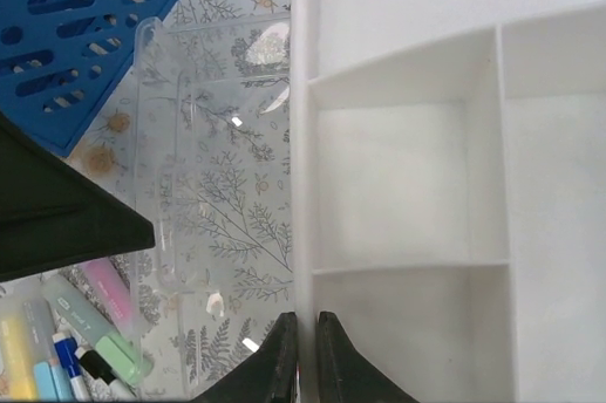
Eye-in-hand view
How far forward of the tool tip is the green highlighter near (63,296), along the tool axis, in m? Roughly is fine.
Close to 0.14 m.
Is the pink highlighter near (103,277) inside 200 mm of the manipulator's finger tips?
No.
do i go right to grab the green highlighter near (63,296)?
No.
